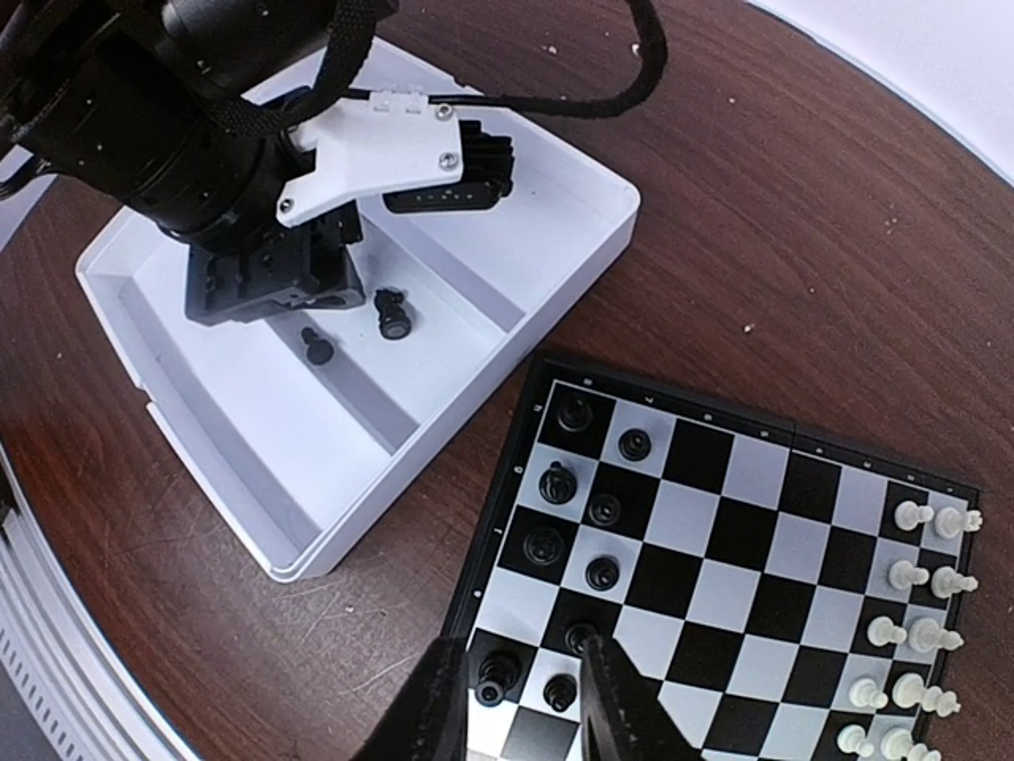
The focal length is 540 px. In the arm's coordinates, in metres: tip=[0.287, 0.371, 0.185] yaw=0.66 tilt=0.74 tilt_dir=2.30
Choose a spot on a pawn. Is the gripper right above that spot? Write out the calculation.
Pawn: pixel (910, 516)
Going straight down, the gripper lands at: (547, 596)
Error right in the image: about 0.196 m
Error up in the image: about 0.020 m
Image right, in the arm's axes = (cos(yaw), sin(yaw)) = (cos(0.66), sin(0.66)) = (0.790, 0.613)
Image up, in the arm's axes = (-sin(yaw), cos(yaw)) = (-0.613, 0.790)
Move = error right * image right + error up * image up = 0.196 * (0.790, 0.613) + 0.020 * (-0.613, 0.790) = (0.143, 0.136) m
Target = tip + move = (0.287, 0.371) + (0.143, 0.136) = (0.430, 0.507) m
Length of the move = sqrt(0.143^2 + 0.136^2) = 0.197 m
Lined up (within 0.02 m)? 0.197 >= 0.02, so no
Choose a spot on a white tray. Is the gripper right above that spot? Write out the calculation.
White tray: pixel (301, 451)
Going straight down, the gripper lands at: (547, 596)
Error right in the image: about -0.133 m
Error up in the image: about 0.074 m
Image right, in the arm's axes = (cos(yaw), sin(yaw)) = (cos(0.66), sin(0.66)) = (0.790, 0.613)
Image up, in the arm's axes = (-sin(yaw), cos(yaw)) = (-0.613, 0.790)
Move = error right * image right + error up * image up = -0.133 * (0.790, 0.613) + 0.074 * (-0.613, 0.790) = (-0.150, -0.023) m
Target = tip + move = (0.287, 0.371) + (-0.150, -0.023) = (0.137, 0.348) m
Length of the move = sqrt((-0.150)^2 + (-0.023)^2) = 0.152 m
Lined up (within 0.02 m)? 0.152 >= 0.02, so no
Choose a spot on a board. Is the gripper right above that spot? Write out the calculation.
Board: pixel (754, 543)
Going straight down, the gripper lands at: (547, 596)
Error right in the image: about 0.103 m
Error up in the image: about 0.017 m
Image right, in the arm's axes = (cos(yaw), sin(yaw)) = (cos(0.66), sin(0.66)) = (0.790, 0.613)
Image up, in the arm's axes = (-sin(yaw), cos(yaw)) = (-0.613, 0.790)
Move = error right * image right + error up * image up = 0.103 * (0.790, 0.613) + 0.017 * (-0.613, 0.790) = (0.071, 0.077) m
Target = tip + move = (0.287, 0.371) + (0.071, 0.077) = (0.358, 0.448) m
Length of the move = sqrt(0.071^2 + 0.077^2) = 0.105 m
Lined up (within 0.02 m)? 0.105 >= 0.02, so no
